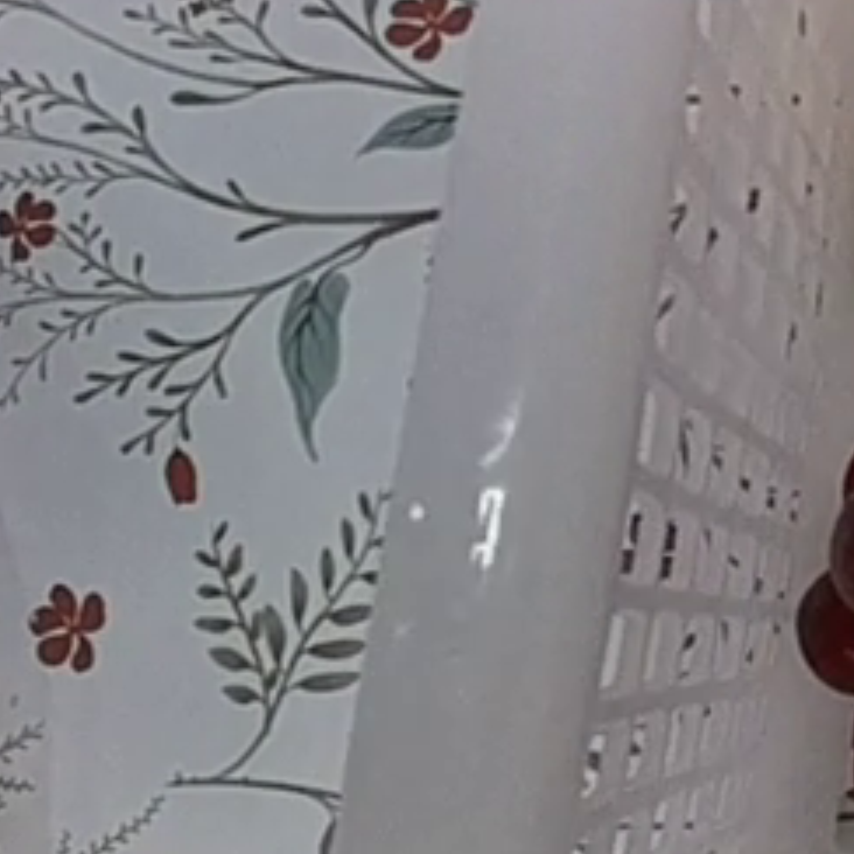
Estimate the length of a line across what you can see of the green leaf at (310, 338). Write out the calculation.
Physical span ~ 2.7 cm
Endpoints: (301, 431), (316, 281)
Span in the image = sqrt((316 - 301)**2 + (431 - 281)**2) = 151 px
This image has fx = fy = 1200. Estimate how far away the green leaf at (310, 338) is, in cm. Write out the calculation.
Depth = focal length * physical span / span in the image = 1200 * 2.7 / 151 = 21.5 cm
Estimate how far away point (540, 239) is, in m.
0.10
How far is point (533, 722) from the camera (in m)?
0.09
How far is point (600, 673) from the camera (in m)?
0.10
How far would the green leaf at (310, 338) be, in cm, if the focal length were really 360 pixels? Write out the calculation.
Depth = focal length * physical span / span in the image = 360 * 2.7 / 151 = 6.4 cm
